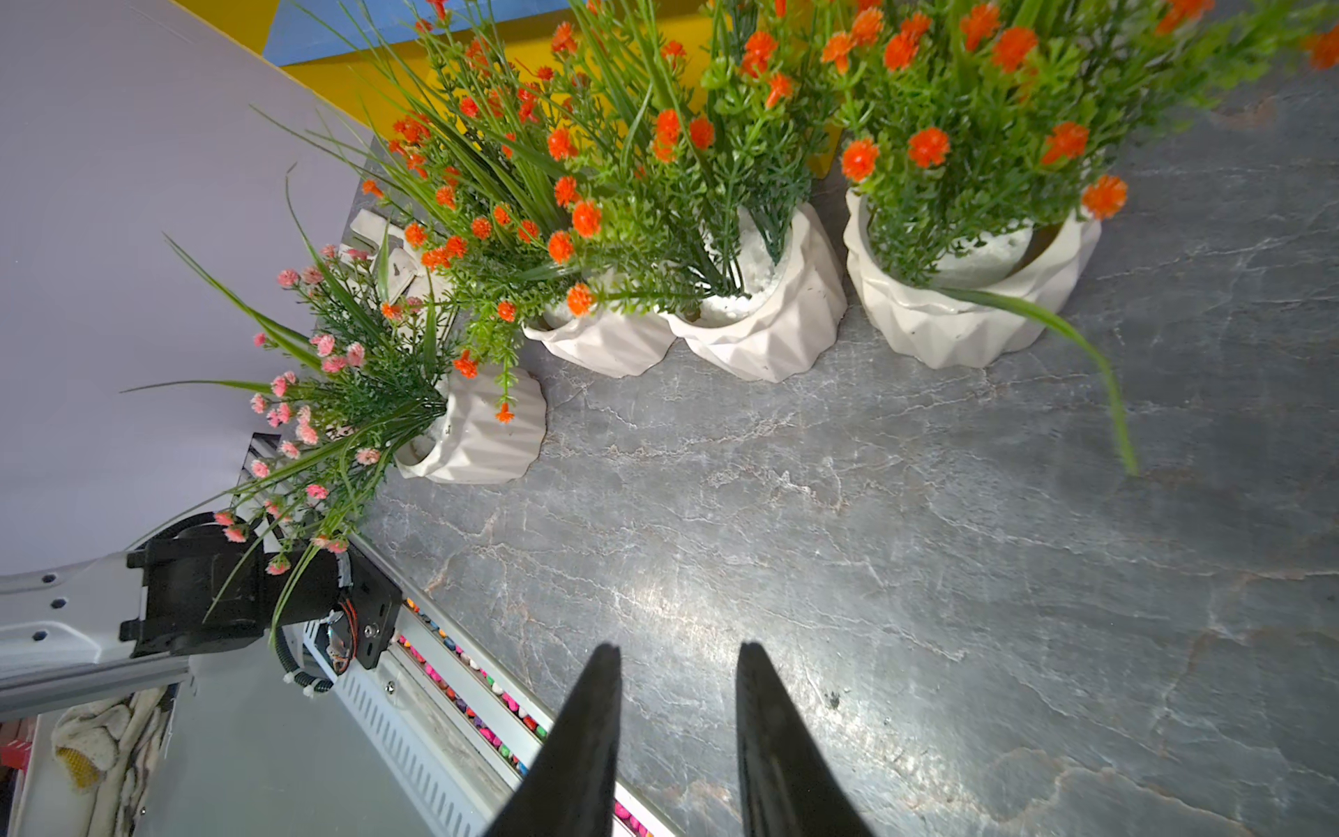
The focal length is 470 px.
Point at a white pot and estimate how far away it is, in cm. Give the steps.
Location: (774, 344)
Edge pixels: (710, 362), (836, 261)
Size in the image = √((836 − 710)² + (362 − 261)²) = 161 px
Physical size ≈ 7.6 cm
Distance = focal length × physical size / size in the image = 470 × 7.6 / 161 = 22.2 cm
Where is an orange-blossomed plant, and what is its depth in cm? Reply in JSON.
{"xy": [992, 100], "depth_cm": 11.7}
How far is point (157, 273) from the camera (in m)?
0.509
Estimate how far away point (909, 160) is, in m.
0.116
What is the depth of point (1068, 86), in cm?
10.5
